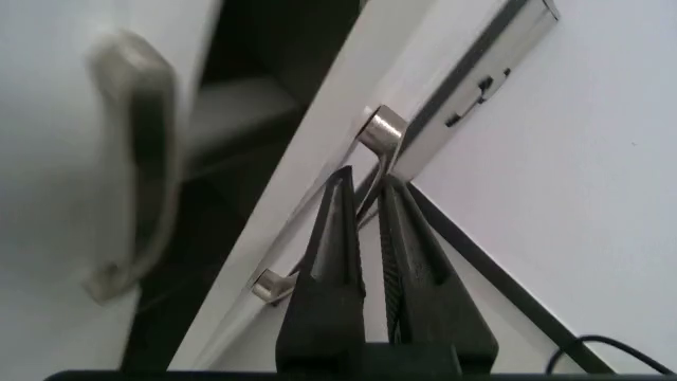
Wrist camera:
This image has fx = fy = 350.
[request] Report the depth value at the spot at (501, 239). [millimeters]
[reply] 761 mm
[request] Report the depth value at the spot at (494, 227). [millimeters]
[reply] 755 mm
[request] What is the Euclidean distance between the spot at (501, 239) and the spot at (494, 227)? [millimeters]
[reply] 35 mm
